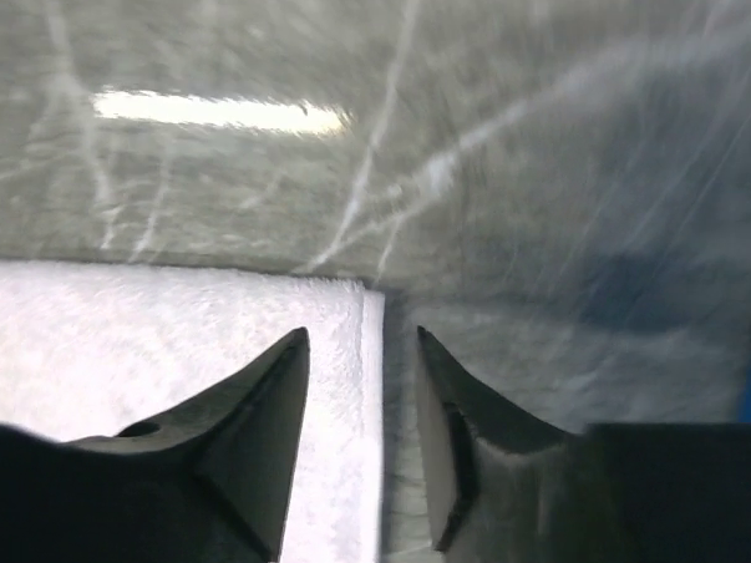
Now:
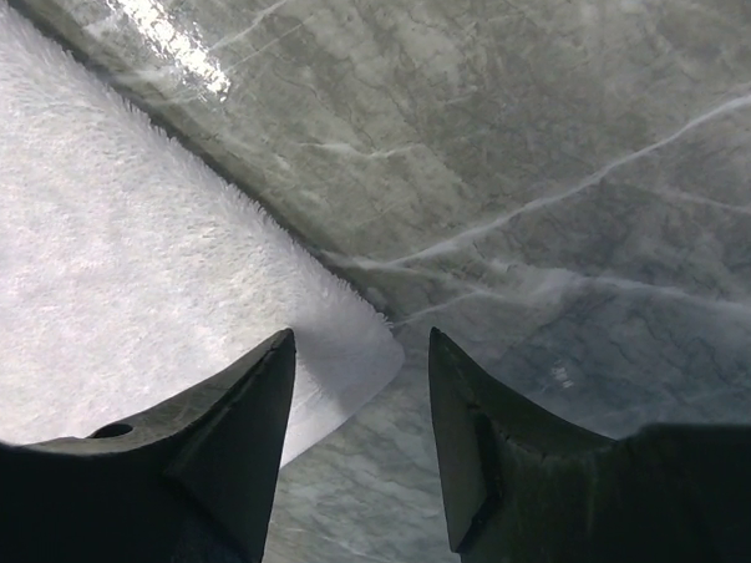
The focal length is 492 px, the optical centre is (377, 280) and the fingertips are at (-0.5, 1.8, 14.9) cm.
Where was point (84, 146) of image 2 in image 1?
[119, 298]
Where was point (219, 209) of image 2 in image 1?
[204, 282]
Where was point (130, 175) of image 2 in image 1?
[148, 296]
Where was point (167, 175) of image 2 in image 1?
[167, 283]
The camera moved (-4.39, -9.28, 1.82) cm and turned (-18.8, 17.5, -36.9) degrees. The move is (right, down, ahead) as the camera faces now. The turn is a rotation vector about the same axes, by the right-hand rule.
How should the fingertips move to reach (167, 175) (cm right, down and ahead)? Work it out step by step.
Same point in image 1: (167, 283)
Lens distortion: small
Without the rotation = (167, 283) rotated by (18.8, -17.5, 36.9) degrees = (45, -124)
Disparity in y = -124 - 175 = -299 px
Pixels from centre = -124 - 280 = -404 px
Depth = (focal length * move down - pixels from centre * move ahead) / disparity = (492 * (-9.28) - (-404) * 1.82) / (-299) = (-4565.76 - (-735.28)) / (-299) = -3830.48 / (-299) = 12.8 cm
Right of the camera = (x - centre x) * depth / focal length = (167 - 377) * 12.8 / 492 = -5.5 cm
Down from the camera = (y - centre y) * depth / focal length = (175 - 280) * 12.8 / 492 = -2.7 cm
From the fingertips = (right, down, depth) - fingertips = (-5.5, -2.7, 12.8) - (-0.5, 1.8, 14.9) = (-5.0, -4.5, -2.1) cm
Between the fingers? no
